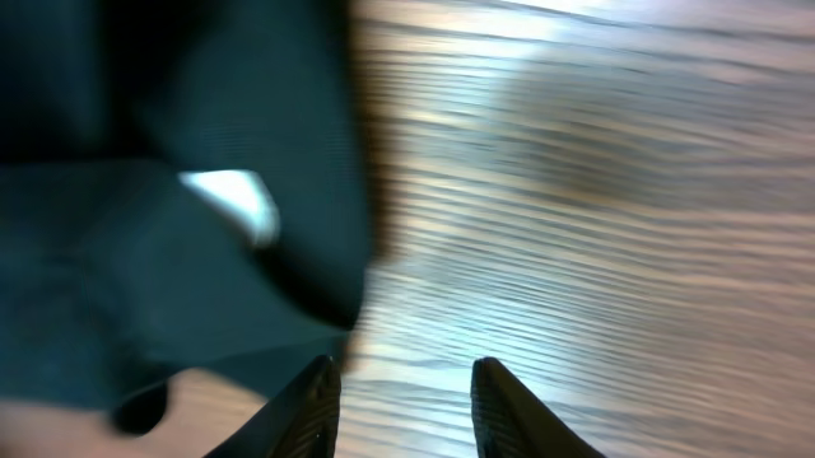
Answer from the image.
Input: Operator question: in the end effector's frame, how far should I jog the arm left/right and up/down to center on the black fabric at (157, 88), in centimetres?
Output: It's 9.4 centimetres left and 5.5 centimetres up.
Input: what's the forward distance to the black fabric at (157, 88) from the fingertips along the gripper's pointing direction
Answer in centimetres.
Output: Roughly 9.0 centimetres ahead of the tips.
